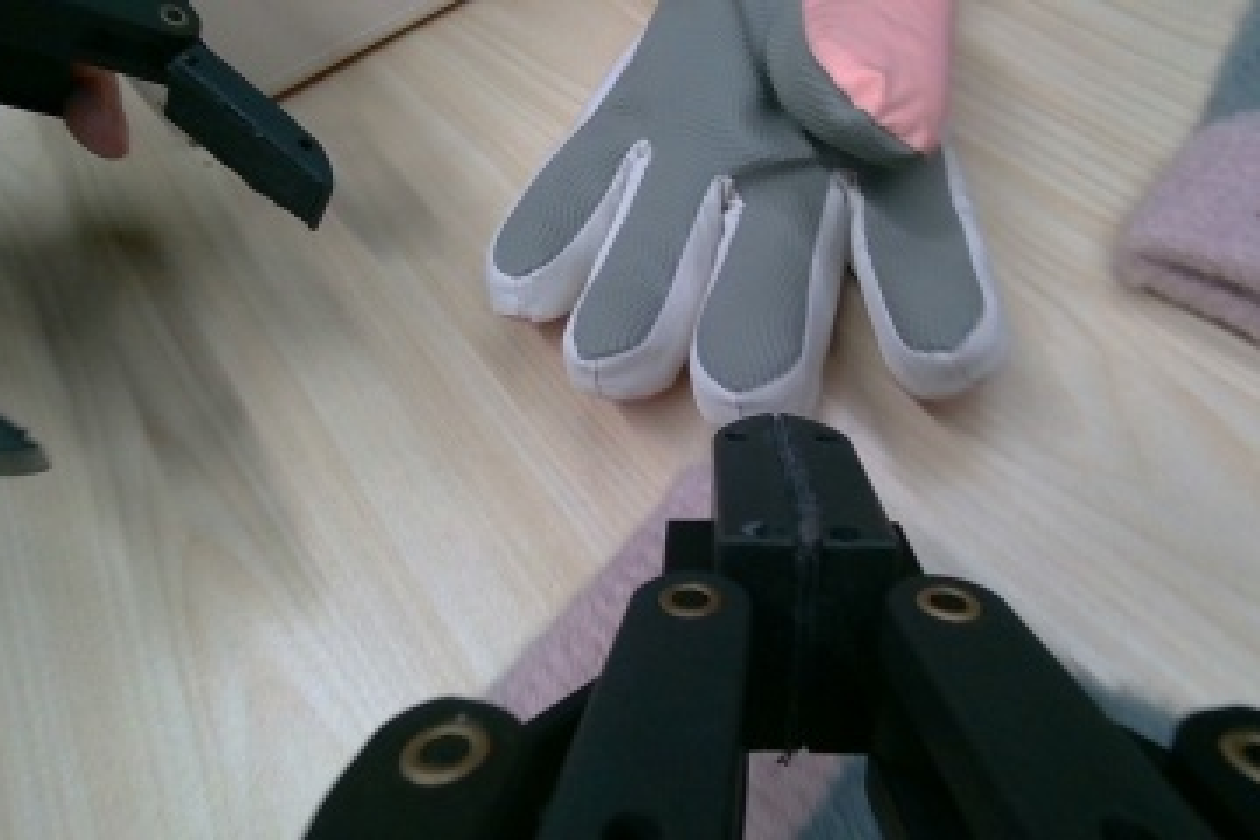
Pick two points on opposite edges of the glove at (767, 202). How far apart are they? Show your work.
True size ~ 10.5 cm
Endpoints: (500, 233), (959, 181)
Size in pixels = sqrt((959 - 500)**2 + (233 - 181)**2) = 462 px
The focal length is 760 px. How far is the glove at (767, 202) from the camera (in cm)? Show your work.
Distance from the camera = focal length * true size / size in pixels = 760 * 10.5 / 462 = 17.3 cm
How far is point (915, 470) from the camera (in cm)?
16.2
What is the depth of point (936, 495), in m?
0.159
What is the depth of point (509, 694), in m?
0.146
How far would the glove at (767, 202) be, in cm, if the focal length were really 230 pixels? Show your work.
Distance from the camera = focal length * true size / size in pixels = 230 * 10.5 / 462 = 5.2 cm
